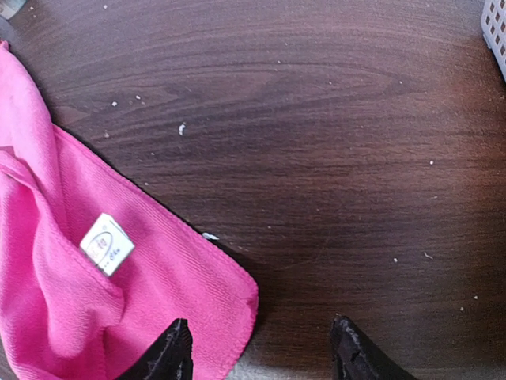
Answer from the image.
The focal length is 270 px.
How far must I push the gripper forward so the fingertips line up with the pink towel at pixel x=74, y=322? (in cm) Close to 0.6 centimeters.
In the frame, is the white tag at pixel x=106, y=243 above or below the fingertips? The white tag at pixel x=106, y=243 appears above the fingertips in the frame.
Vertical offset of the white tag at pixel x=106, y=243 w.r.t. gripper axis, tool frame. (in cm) Go 1.0 centimeters up.
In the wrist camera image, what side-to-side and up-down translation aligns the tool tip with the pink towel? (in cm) The offset is 9.8 centimeters to the left and 2.0 centimeters down.
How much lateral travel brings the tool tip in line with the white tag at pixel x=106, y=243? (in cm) For the white tag at pixel x=106, y=243: 8.2 centimeters to the left.
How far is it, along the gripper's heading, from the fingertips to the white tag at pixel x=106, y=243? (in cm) Around 4.0 centimeters forward.
